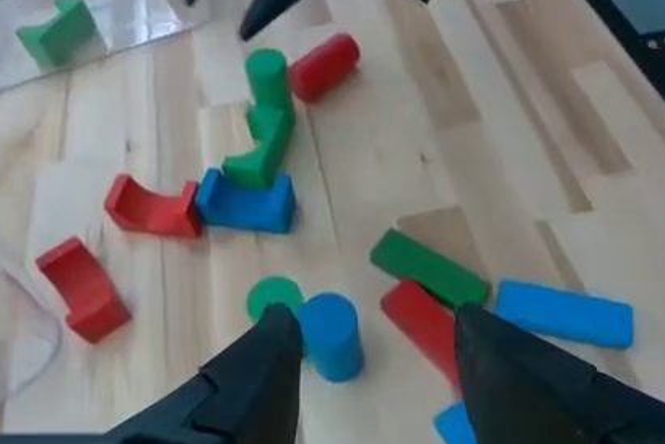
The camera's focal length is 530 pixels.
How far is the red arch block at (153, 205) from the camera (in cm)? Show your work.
Real span ≈ 6.3 cm
Edges: (106, 201), (195, 210)
Apparent span = √((195 - 106)² + (210 - 201)²) = 89 px
Depth = focal length × real span / apparent span = 530 × 6.3 / 89 = 37.5 cm
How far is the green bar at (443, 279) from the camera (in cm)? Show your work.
Real span ≈ 7.6 cm
Edges: (377, 243), (484, 302)
Apparent span = √((484 - 377)² + (302 - 243)²) = 122 px
Depth = focal length × real span / apparent span = 530 × 7.6 / 122 = 33.0 cm
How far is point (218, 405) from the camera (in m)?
0.065
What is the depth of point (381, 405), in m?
0.301
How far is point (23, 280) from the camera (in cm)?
36.3
